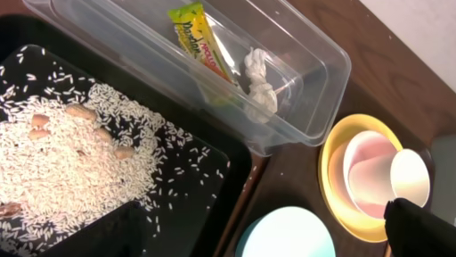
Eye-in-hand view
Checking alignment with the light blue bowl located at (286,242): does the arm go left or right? right
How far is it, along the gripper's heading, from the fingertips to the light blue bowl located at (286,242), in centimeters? 17.3
